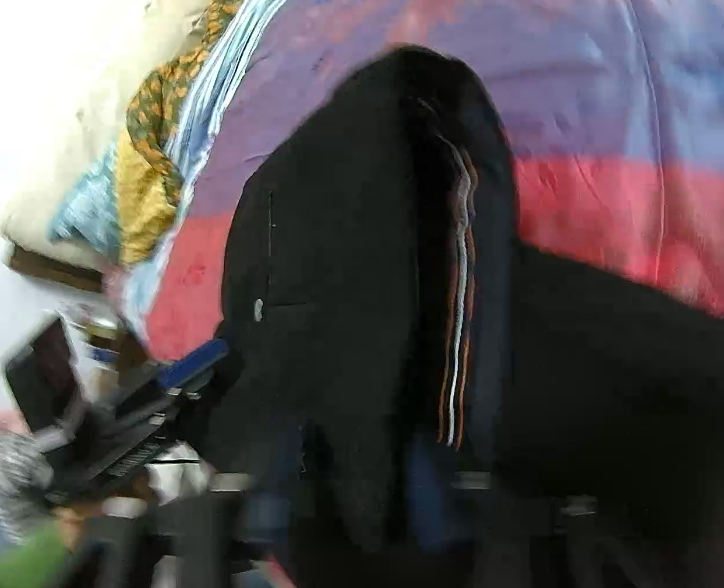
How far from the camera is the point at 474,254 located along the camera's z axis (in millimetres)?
126

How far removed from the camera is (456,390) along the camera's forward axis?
0.116m

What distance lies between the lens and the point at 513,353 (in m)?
0.107

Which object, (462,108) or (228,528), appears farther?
(462,108)

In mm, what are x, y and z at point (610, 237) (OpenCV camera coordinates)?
(92, -23, 109)

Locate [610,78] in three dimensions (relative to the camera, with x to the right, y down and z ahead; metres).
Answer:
(0.117, -0.104, 0.115)

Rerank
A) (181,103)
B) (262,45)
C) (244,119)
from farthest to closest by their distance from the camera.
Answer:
(181,103), (262,45), (244,119)

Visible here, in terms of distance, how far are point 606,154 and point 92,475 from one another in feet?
1.018

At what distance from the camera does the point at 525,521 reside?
0.059m

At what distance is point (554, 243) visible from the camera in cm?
12.6

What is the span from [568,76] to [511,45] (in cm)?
5.2

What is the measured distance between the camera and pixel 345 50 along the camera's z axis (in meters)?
0.314

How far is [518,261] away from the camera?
11.6 cm

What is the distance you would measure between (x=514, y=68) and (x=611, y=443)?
7.36 inches

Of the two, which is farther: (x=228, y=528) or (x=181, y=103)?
(x=181, y=103)

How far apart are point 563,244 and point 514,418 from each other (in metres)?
0.069

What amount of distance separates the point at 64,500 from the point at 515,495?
226mm

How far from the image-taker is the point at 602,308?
90mm

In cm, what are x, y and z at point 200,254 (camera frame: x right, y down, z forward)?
(-20.1, -5.2, 41.8)

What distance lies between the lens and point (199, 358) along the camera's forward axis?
22.3cm

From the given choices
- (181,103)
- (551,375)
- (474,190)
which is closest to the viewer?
(551,375)

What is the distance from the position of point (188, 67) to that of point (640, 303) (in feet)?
3.257

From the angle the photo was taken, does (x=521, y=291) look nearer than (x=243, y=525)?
No
